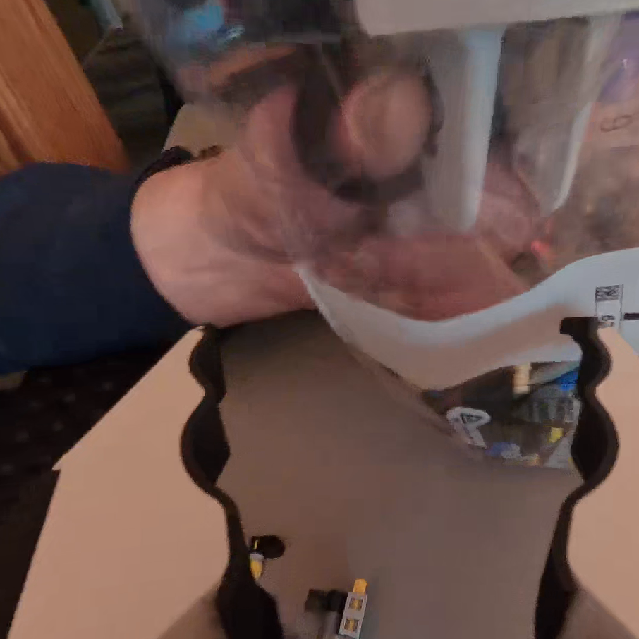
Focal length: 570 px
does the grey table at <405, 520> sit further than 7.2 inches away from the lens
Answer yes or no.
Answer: yes
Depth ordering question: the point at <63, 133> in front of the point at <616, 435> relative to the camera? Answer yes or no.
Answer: no
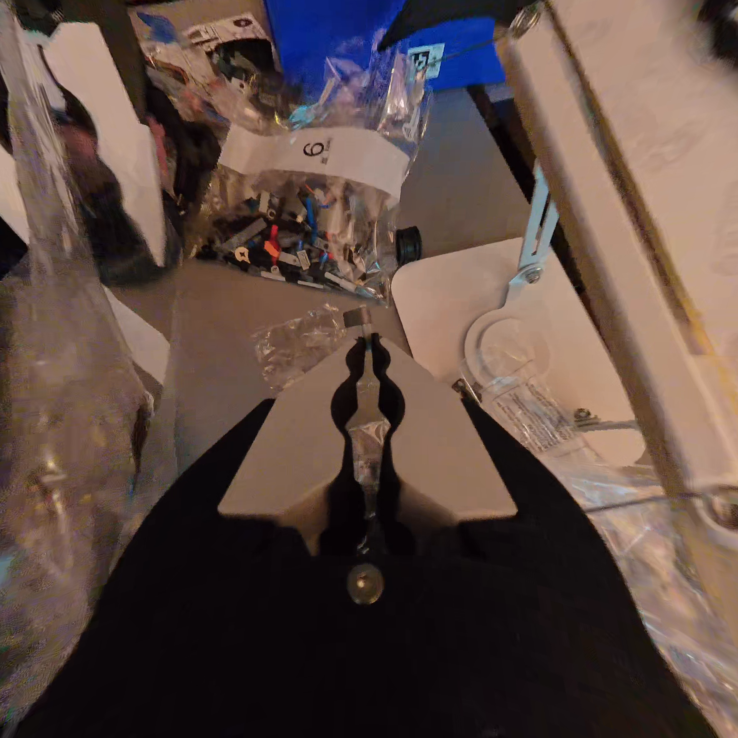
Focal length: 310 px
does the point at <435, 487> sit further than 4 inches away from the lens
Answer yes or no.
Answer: no
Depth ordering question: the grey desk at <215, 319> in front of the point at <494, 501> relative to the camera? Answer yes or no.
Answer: no
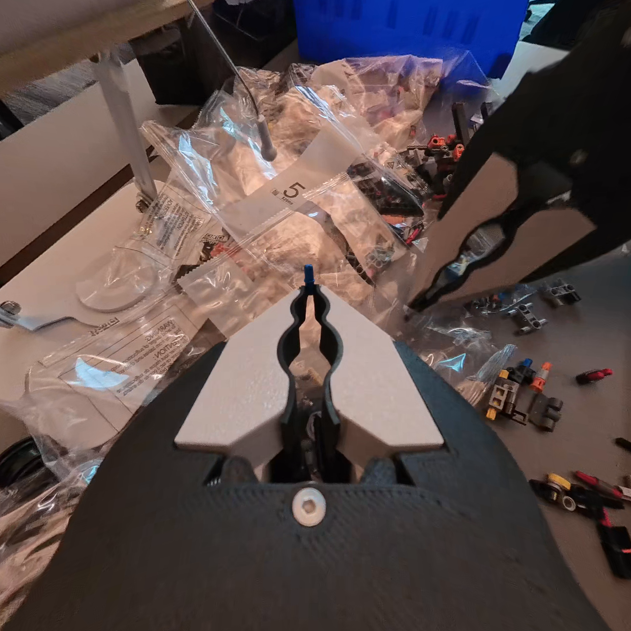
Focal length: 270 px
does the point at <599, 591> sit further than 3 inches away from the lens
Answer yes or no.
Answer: yes
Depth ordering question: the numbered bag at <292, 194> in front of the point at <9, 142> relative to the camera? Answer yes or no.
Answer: yes
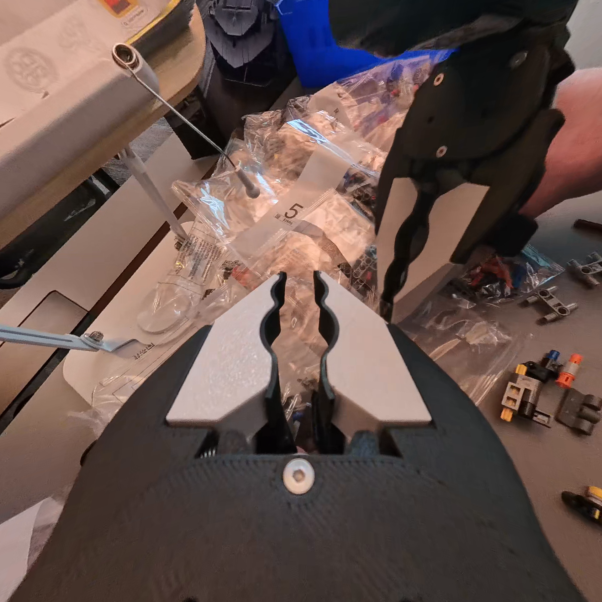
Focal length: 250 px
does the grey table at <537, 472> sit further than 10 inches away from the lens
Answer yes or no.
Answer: no
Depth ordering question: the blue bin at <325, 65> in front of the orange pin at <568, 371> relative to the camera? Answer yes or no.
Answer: no
